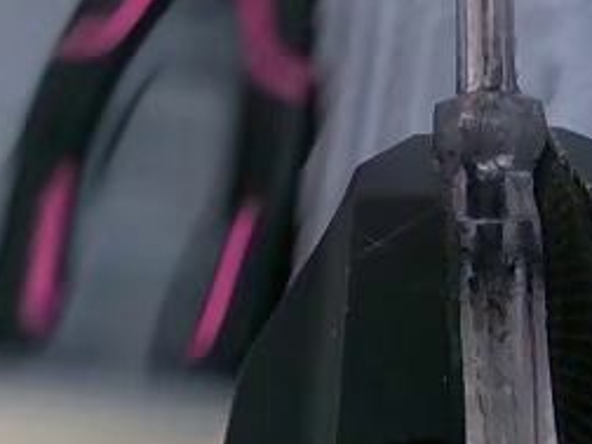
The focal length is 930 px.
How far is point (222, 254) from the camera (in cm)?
18.1
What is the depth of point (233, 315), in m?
0.177
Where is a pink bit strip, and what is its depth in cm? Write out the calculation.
Position in the image: (55, 212)
Opposite edges: (35, 337), (60, 167)
Span in pixels = sqrt((60 - 35)^2 + (337 - 167)^2) = 172 px
Physical span ≈ 3.2 cm
Distance from the camera = focal length * physical span / span in pixels = 930 * 3.2 / 172 = 17.3 cm
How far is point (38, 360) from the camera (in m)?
0.172
